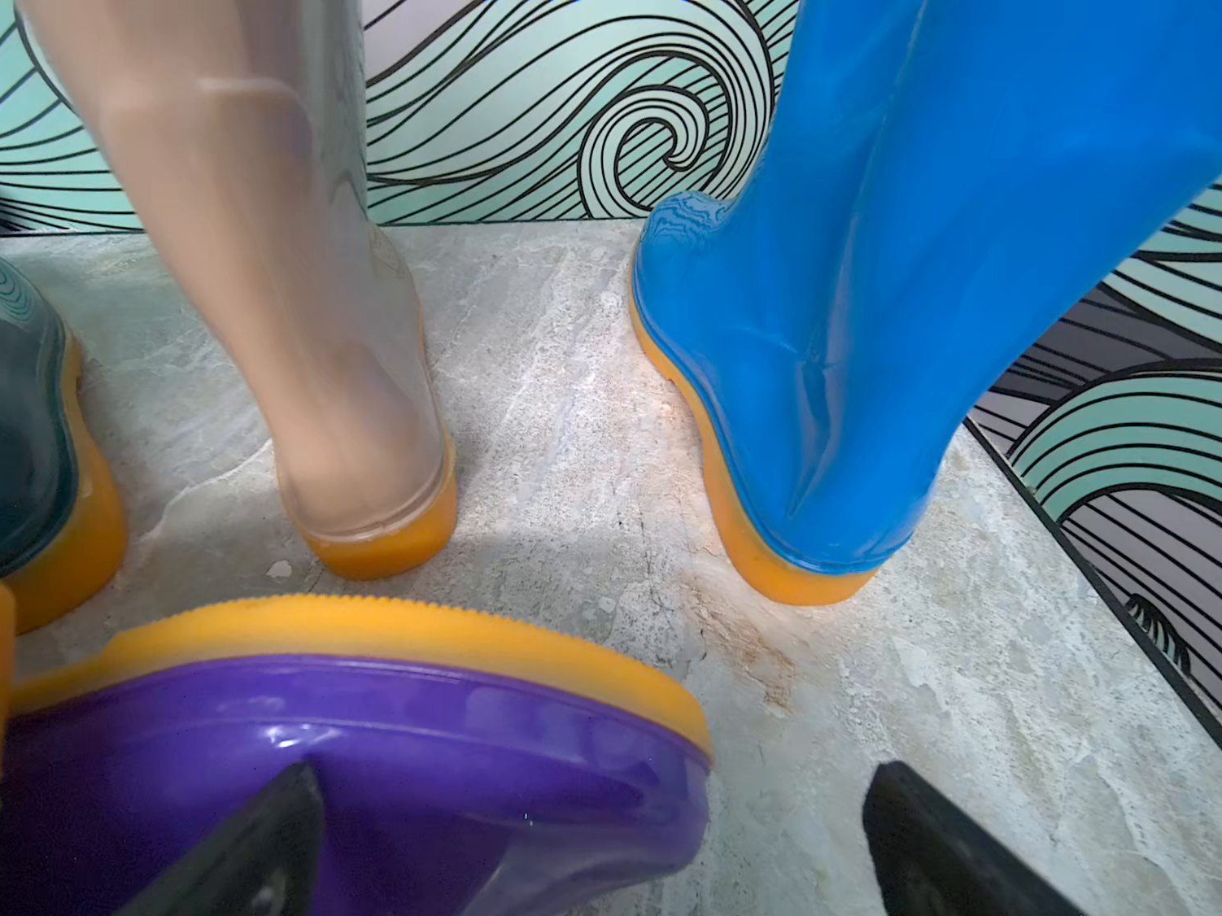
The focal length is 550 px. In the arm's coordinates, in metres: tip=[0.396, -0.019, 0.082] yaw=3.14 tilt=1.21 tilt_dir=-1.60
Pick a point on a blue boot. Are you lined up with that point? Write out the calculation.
Blue boot: at (994, 140)
Spot straight below the gripper: (564, 883)
Error right in the image ≈ 0.071 m
Error up in the image ≈ 0.086 m
Image right, in the arm's axes = (cos(yaw), sin(yaw)) = (cos(3.14), sin(3.14)) = (-1.000, 0.002)
Image up, in the arm's axes = (-sin(yaw), cos(yaw)) = (-0.002, -1.000)
Move = error right × image right + error up × image up = 0.071 × (-1.000, 0.002) + 0.086 × (-0.002, -1.000) = (-0.071, -0.086) m
New position = tip + move = (0.396, -0.019) + (-0.071, -0.086) = (0.325, -0.105) m
Length of the move = √((-0.071)² + (-0.086)²) = 0.112 m
Lined up (within 0.02 m)? 0.112 ≥ 0.02, so no
